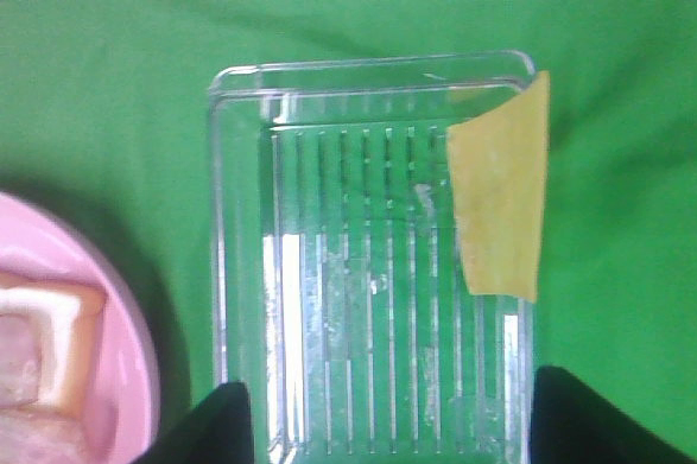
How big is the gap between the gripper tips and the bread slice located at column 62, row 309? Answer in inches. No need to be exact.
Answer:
9 in
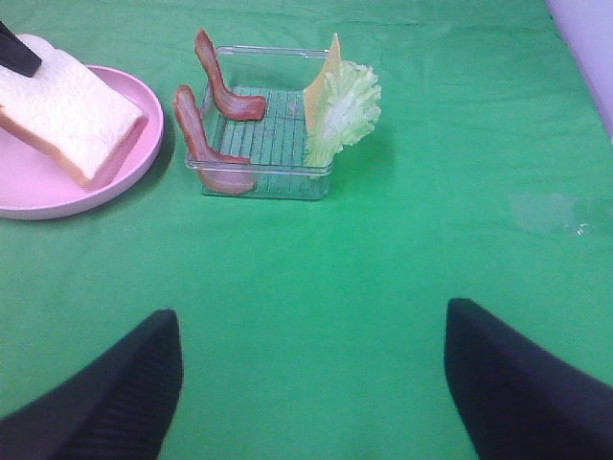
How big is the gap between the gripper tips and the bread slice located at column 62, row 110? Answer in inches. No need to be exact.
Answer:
17 in
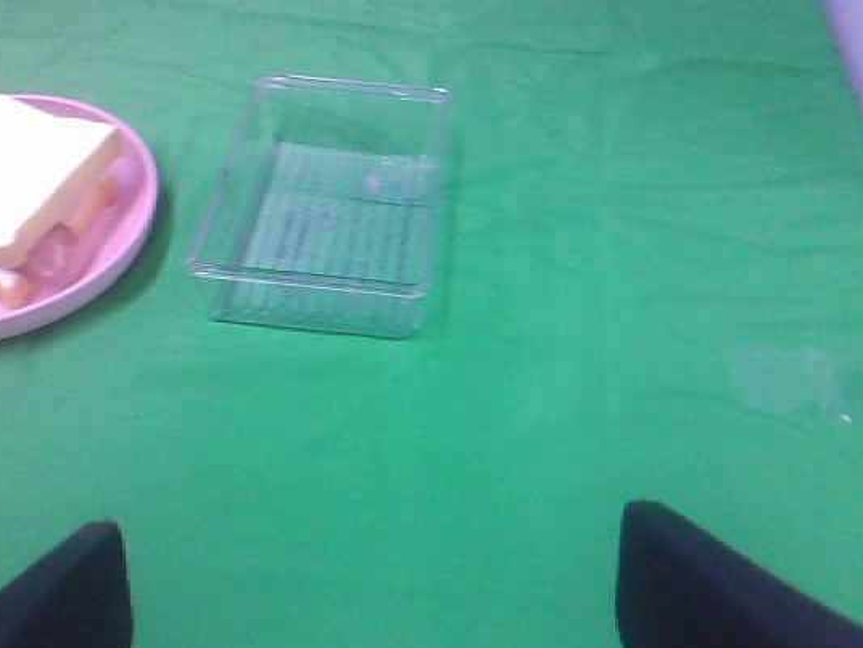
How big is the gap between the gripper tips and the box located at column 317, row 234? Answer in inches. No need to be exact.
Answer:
16 in
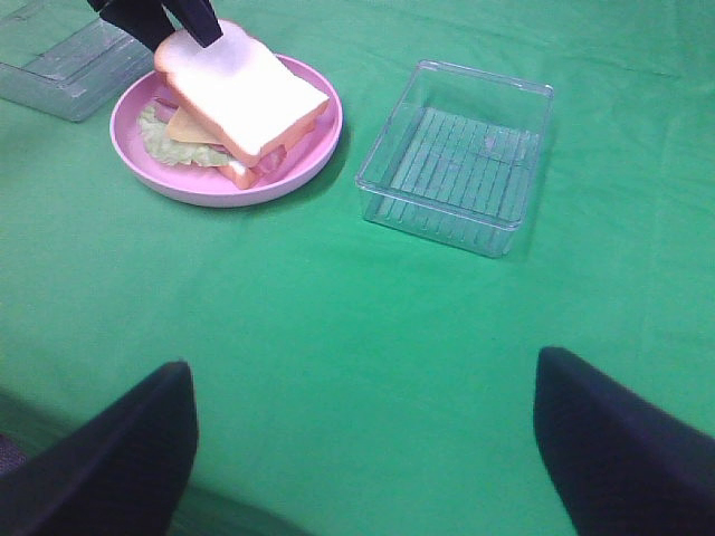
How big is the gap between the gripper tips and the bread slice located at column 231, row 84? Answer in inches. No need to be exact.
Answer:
16 in
